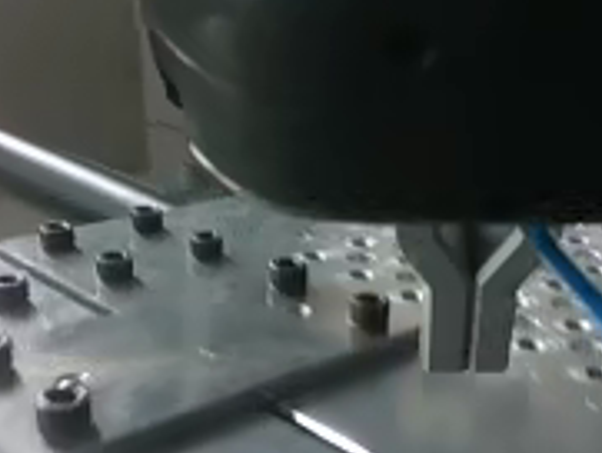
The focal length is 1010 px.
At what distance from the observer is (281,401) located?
0.691ft

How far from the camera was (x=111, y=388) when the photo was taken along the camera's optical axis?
0.206 metres

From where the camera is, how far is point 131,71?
8.960 ft

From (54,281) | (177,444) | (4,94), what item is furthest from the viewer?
(4,94)

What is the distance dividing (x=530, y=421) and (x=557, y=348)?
40mm

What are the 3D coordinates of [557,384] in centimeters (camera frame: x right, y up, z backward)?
(5.8, -3.6, -22.3)

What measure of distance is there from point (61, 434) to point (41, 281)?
97 mm

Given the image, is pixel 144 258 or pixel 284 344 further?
pixel 144 258

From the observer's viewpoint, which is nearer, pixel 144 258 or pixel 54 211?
pixel 144 258

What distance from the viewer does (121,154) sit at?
2.772 meters

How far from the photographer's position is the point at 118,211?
438 millimetres

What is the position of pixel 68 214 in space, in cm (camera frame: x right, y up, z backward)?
(-10.3, 0.5, -46.3)

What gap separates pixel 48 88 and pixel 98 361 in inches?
97.64

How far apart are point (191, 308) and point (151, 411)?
0.055 metres

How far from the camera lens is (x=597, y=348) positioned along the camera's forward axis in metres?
0.244

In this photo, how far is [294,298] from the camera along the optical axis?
0.255 metres

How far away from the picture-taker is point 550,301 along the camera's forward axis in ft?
0.892

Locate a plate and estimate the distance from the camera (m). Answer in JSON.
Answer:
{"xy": [128, 354], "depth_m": 0.223}
